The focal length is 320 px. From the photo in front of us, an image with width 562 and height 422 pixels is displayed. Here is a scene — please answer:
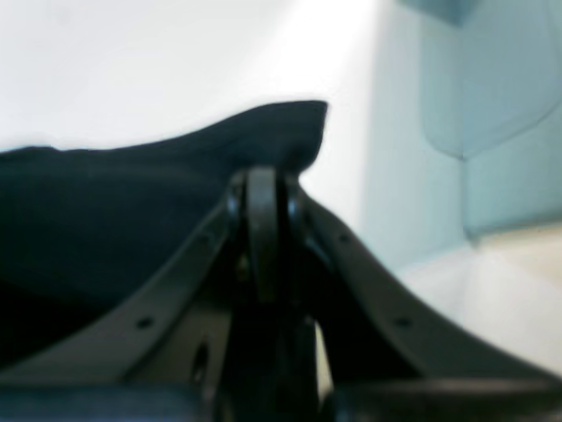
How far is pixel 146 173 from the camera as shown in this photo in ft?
0.66

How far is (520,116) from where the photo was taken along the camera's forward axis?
0.960 ft

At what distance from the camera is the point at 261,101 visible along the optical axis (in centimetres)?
27.4

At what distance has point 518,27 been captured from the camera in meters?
0.32

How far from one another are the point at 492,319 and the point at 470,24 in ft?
1.11

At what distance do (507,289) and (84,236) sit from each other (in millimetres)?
377

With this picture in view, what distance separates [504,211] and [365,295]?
0.29 m

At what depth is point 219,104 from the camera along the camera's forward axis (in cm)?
25.9

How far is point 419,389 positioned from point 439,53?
42.8 cm

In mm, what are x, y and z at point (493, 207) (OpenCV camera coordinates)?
(196, -4, 297)

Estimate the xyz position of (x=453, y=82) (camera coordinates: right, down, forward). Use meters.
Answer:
(0.199, -0.148, 0.370)

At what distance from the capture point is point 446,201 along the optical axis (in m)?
0.32

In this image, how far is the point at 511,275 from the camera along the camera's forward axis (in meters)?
0.33

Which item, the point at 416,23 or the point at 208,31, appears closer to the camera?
the point at 208,31

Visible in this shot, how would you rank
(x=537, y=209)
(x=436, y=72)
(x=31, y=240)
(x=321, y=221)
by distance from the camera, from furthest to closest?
(x=436, y=72), (x=537, y=209), (x=31, y=240), (x=321, y=221)

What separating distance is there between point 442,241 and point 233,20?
28.1 cm

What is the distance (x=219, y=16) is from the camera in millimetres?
280

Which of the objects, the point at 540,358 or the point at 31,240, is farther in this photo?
the point at 540,358

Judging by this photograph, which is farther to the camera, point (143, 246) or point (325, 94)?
point (325, 94)

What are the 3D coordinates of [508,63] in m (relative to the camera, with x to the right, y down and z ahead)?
(0.225, -0.146, 0.319)

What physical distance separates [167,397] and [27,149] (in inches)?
8.69

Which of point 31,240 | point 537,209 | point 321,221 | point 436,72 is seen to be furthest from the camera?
point 436,72

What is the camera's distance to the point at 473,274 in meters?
0.31
